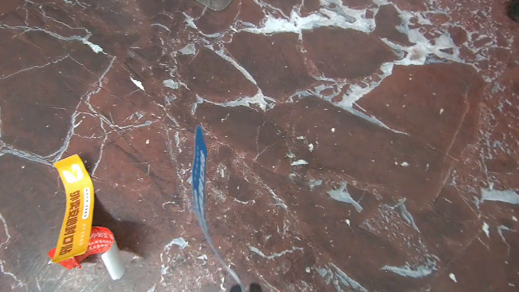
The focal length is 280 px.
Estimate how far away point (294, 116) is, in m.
0.224
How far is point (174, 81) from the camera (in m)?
0.235
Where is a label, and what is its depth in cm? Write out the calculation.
Position in the image: (74, 234)
Edge pixels: (72, 257), (74, 155)
Size in pixels = √((74 - 72)² + (257 - 155)²) = 102 px
Physical size ≈ 6.9 cm
Distance = focal length × physical size / size in pixels = 280 × 6.9 / 102 = 18.9 cm
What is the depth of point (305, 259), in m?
0.199
